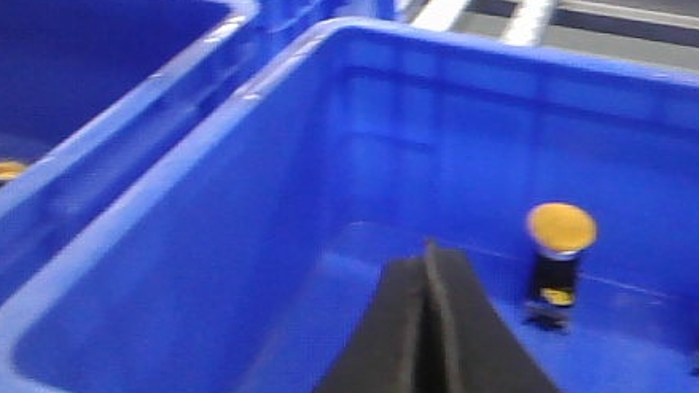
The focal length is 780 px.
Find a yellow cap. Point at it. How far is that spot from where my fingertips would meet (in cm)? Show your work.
Where the fingertips would meet: at (430, 314), depth ≈ 11.7 cm
Yellow cap: at (562, 228), depth ≈ 46.0 cm
Ahead = object depth − fingertip depth = 46.0 − 11.7 = 34.3 cm
Right of the fingertips ≈ 8.6 cm
Down from the fingertips ≈ 4.3 cm
Distance = √(ahead² + right² + down²) = √(34.3² + 8.6² + 4.3²) = 35.6 cm
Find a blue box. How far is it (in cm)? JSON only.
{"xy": [152, 357], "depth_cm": 35.0}
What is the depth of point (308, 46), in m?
0.47
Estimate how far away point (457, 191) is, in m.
0.53
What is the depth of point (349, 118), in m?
0.53
